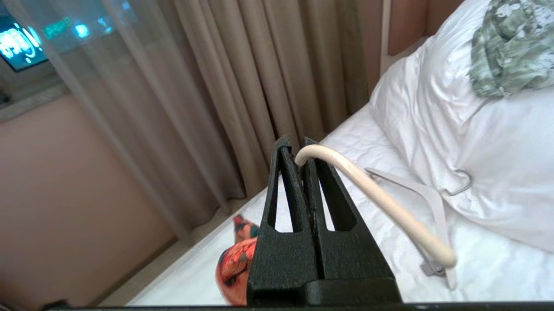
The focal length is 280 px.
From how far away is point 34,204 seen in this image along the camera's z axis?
1.235 m

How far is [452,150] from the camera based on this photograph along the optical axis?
2.643ft

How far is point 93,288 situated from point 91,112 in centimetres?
100.9

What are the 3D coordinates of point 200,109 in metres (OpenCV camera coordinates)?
(-0.428, -0.264, 1.536)

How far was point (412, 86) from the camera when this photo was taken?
1005mm

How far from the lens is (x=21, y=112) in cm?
109.1

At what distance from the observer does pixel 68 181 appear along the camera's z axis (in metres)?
1.295

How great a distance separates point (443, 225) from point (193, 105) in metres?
1.280

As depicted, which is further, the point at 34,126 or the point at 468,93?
the point at 34,126

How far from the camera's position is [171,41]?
1.326 meters

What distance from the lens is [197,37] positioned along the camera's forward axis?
1.309 meters

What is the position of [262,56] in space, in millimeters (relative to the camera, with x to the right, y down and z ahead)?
(-86, -549, 1525)

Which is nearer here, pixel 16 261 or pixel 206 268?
pixel 206 268

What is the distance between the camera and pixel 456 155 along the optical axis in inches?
31.50

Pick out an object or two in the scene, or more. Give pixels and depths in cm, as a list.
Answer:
- green-and-white garment (510, 48): 69.2 cm

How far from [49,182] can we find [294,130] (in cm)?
130.9

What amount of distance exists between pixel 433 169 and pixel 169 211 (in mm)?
1361

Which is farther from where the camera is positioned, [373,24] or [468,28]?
[373,24]
